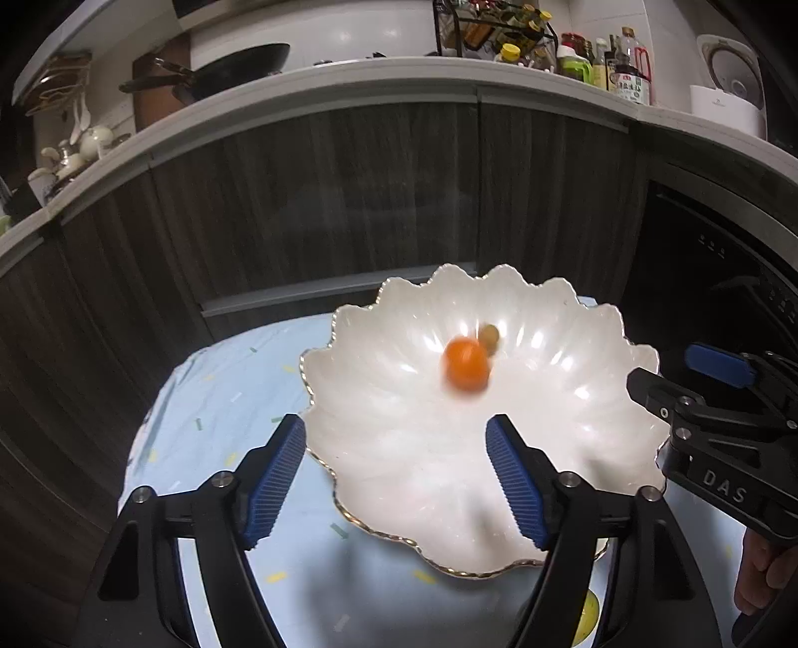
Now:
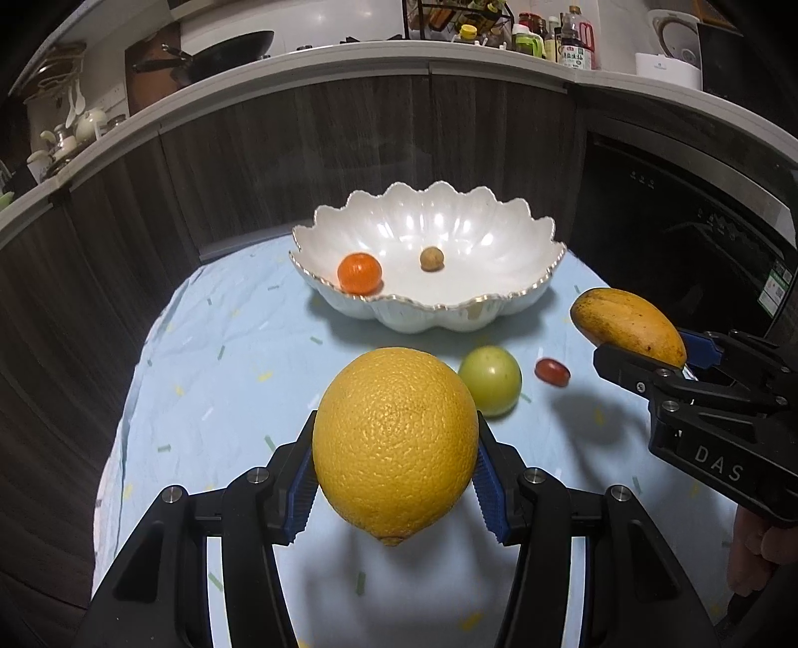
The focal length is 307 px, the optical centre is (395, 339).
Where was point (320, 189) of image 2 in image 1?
[342, 241]
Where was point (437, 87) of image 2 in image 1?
[487, 119]
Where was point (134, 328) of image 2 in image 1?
[139, 379]
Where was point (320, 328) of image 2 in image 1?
hidden
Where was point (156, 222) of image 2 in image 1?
[151, 269]
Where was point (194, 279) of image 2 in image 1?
[183, 376]
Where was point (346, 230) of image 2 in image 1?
[378, 340]
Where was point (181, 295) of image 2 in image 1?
[166, 400]
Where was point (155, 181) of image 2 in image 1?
[148, 223]
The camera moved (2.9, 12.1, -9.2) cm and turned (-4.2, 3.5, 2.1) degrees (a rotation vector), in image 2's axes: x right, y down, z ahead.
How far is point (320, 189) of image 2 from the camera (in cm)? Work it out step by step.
In image 1: (342, 241)
Lens distortion: too large to triangulate
Depth ≈ 59.8 cm
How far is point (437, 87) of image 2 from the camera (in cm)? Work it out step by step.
In image 1: (487, 119)
Lens distortion: too large to triangulate
Depth ≈ 47.4 cm
